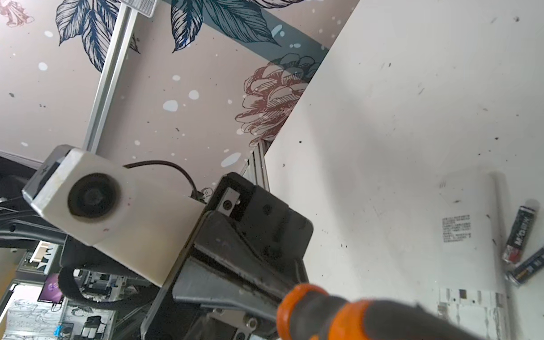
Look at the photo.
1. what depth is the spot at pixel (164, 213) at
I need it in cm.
17.6 cm
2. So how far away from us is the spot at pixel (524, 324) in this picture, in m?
0.209 m
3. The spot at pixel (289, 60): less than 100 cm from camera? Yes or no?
yes
